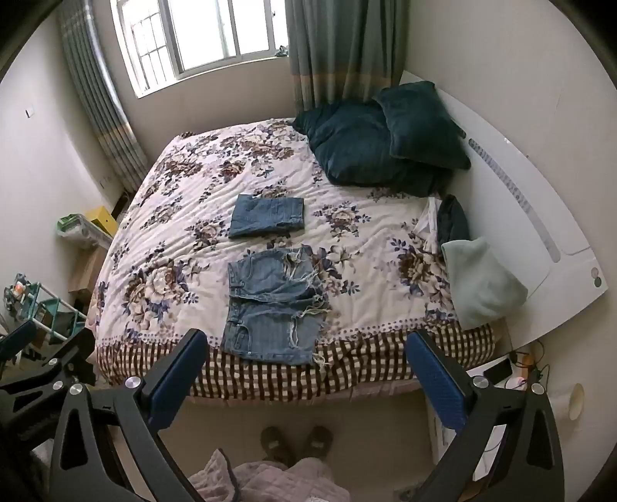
Tell me how far into the scene point x=300, y=219 sits, measured from the camera. Tell me briefly.
The depth is 997 mm.

From the camera's point of view, is point x=420, y=87 more than 2000 mm away? Write 1 for yes and 0 for no.
0

Which is closer to where the photo was taken from, point x=136, y=240 or point x=428, y=276? Tell me briefly.
Should be point x=428, y=276.

Estimate the distance from the camera to point x=337, y=206. Tell me briefly.
It's 1061 mm away.

How far off is point x=220, y=425 from whoever took this picture? Tell me briefly.
Around 953 mm.

distance from camera to point x=257, y=396? Tell me briefly.
The camera is 653 mm from point x=257, y=396.

Tell me how far it is between point x=257, y=396 and point x=428, y=276. Tell me briefly.
That's roughly 738 mm.

